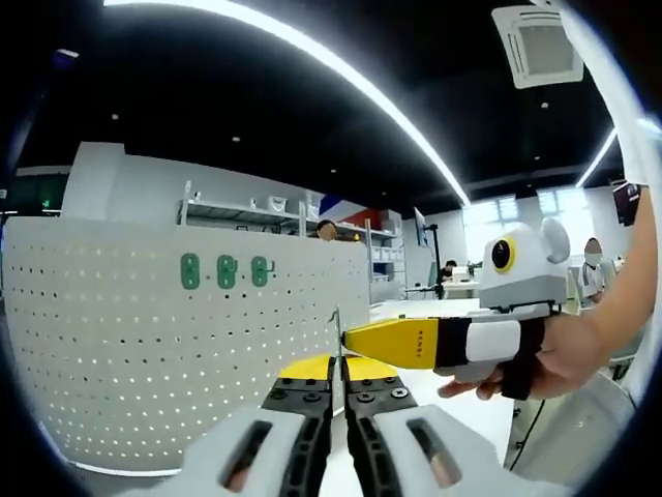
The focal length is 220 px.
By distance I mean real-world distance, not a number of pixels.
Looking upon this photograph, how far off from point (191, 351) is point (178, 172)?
291.3 centimetres

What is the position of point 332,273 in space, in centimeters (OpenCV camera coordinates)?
(-0.3, 4.0, 41.3)

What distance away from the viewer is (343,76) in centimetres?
135.9

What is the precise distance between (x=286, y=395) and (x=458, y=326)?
8.4cm

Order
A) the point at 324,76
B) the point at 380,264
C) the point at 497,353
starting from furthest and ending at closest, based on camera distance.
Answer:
1. the point at 380,264
2. the point at 324,76
3. the point at 497,353

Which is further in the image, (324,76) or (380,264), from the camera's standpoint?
(380,264)

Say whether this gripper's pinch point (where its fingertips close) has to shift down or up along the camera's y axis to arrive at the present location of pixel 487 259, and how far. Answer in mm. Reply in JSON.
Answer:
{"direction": "up", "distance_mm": 45}

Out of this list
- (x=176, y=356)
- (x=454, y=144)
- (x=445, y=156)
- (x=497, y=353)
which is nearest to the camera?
(x=497, y=353)

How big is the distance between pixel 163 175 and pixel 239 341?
287.7 cm

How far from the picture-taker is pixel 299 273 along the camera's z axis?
355 mm

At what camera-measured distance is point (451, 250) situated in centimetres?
529.0

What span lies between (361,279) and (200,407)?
0.40 metres

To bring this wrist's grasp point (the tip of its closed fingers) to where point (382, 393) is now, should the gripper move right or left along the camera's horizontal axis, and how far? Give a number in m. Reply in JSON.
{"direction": "right", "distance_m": 0.019}

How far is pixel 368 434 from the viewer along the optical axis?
0.04 metres

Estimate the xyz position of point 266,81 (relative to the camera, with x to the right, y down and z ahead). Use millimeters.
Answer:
(-635, -1605, 1516)

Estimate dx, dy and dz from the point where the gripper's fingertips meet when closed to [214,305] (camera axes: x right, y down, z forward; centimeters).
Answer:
(-15.2, 1.8, 12.3)

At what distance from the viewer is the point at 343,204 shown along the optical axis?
460.9cm

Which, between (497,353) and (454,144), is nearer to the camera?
(497,353)

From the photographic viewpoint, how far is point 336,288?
416 mm

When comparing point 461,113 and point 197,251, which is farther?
point 461,113

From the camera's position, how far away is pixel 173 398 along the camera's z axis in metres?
0.18

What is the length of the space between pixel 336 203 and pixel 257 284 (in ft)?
14.01

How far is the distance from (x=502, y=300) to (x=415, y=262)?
5.59 m

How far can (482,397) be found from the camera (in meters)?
0.13

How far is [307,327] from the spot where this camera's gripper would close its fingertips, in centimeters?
24.7

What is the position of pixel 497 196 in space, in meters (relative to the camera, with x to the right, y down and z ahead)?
(4.413, -1.524, 4.581)

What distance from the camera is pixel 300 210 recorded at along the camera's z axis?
9.059 ft
